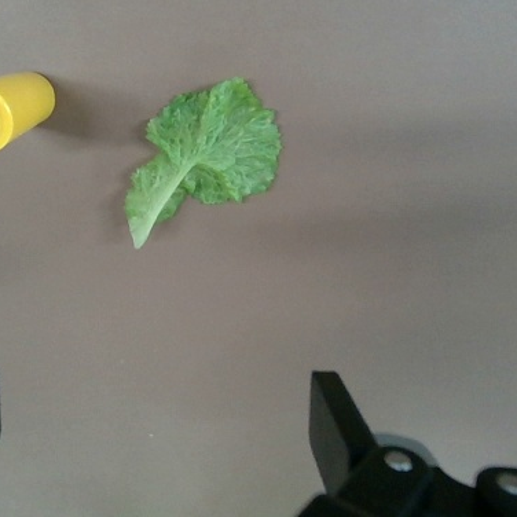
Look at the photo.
To bring the fingertips to the lettuce leaf near <216, 138>, the gripper must move 1 inch to the right, 3 inches up and 13 inches forward.
